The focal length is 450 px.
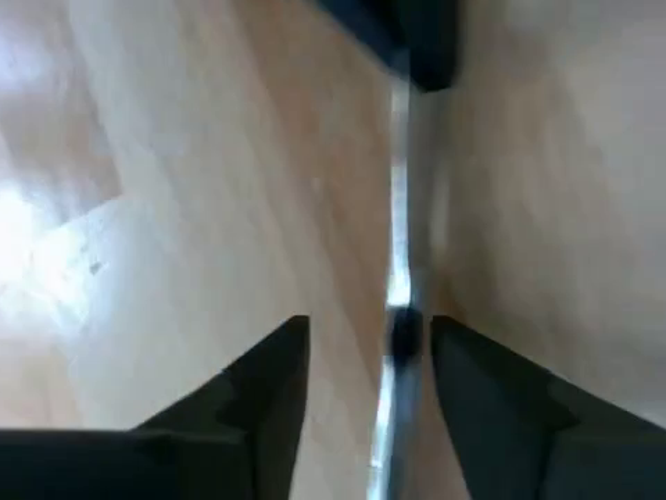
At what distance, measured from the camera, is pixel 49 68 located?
0.16 meters

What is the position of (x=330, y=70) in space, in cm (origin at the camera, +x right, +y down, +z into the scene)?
(-0.1, -5.0, 12.5)

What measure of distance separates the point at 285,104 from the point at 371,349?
0.238ft

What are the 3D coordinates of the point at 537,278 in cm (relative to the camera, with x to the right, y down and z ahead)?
(4.9, 0.7, 10.7)

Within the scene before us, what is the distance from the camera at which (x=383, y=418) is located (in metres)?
0.12

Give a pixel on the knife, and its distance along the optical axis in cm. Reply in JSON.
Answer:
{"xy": [401, 221], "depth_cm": 11.8}

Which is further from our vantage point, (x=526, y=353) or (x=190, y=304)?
(x=190, y=304)

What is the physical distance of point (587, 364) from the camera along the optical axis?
10.4 centimetres

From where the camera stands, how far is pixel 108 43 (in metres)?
0.15

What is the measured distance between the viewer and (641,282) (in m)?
0.10

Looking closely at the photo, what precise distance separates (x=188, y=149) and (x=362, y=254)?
0.211 feet

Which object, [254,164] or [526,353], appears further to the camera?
[254,164]

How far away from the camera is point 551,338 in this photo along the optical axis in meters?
0.11

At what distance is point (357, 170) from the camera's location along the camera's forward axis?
0.401 feet

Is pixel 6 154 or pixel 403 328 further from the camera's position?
pixel 6 154

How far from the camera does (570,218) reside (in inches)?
4.15

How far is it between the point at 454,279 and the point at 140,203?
100 millimetres

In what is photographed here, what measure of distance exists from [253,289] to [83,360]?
0.07 metres
